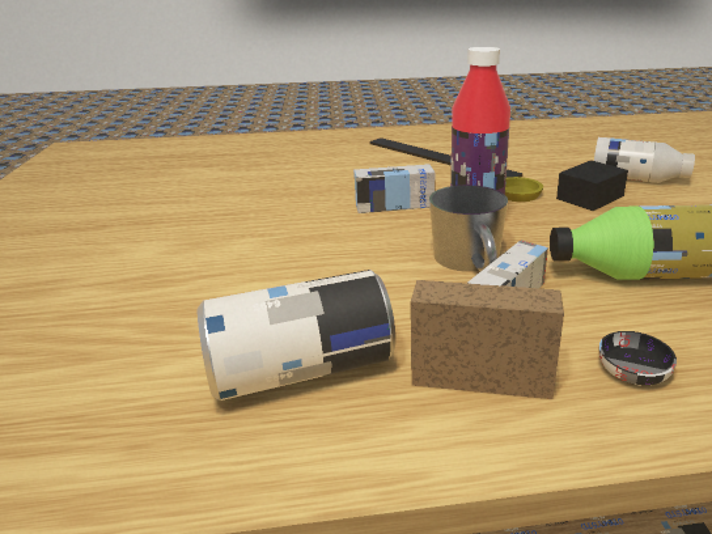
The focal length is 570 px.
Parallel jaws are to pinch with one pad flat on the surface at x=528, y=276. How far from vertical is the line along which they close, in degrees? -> 89 degrees
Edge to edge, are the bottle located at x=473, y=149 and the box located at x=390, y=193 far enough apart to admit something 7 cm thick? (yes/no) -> No
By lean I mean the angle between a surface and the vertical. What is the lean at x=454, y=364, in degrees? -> 0 degrees
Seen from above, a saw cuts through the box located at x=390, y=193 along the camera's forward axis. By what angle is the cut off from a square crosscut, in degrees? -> 5 degrees
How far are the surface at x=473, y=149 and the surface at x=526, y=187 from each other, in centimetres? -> 18 cm
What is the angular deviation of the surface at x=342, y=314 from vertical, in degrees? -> 43 degrees
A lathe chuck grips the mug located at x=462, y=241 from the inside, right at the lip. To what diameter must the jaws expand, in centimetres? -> 7 cm
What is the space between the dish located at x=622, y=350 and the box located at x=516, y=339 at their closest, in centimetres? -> 3 cm
